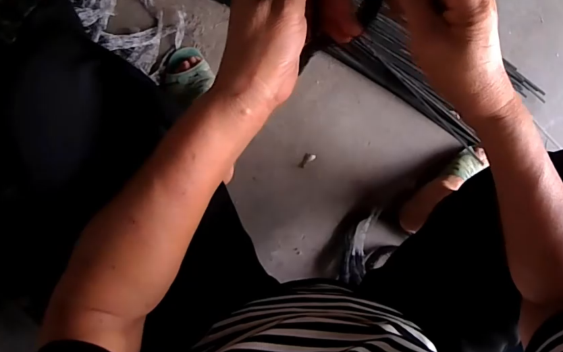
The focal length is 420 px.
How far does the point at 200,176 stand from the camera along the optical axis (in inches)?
10.92

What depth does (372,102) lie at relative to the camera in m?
0.74

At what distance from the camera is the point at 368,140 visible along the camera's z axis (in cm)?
74.3

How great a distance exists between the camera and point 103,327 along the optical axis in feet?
0.88

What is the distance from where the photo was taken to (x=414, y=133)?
0.76 meters

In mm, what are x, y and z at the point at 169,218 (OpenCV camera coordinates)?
(-77, 30, 280)

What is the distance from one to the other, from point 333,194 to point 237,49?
51.8cm

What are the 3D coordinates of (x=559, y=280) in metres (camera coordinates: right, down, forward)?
(0.220, 0.095, 0.276)

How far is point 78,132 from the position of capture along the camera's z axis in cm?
27.0

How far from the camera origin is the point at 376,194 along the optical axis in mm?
747

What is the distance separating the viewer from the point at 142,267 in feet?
0.94

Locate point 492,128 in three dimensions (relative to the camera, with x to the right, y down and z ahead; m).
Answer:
(0.144, -0.029, 0.257)

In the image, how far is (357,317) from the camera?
36.8 centimetres

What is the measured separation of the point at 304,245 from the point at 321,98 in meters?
0.27
